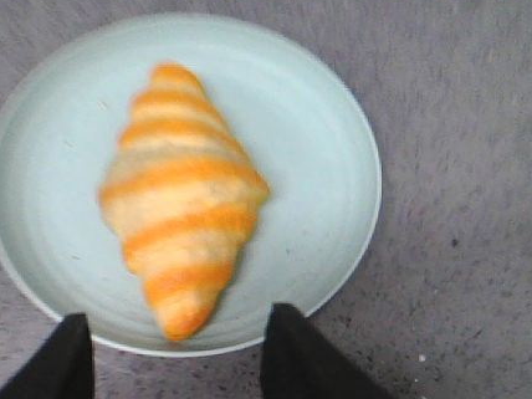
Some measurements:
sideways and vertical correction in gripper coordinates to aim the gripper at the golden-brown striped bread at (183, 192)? Right: 0.1 inches, down: 1.3 inches.
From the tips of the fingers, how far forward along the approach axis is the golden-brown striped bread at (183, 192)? Approximately 6.8 inches.
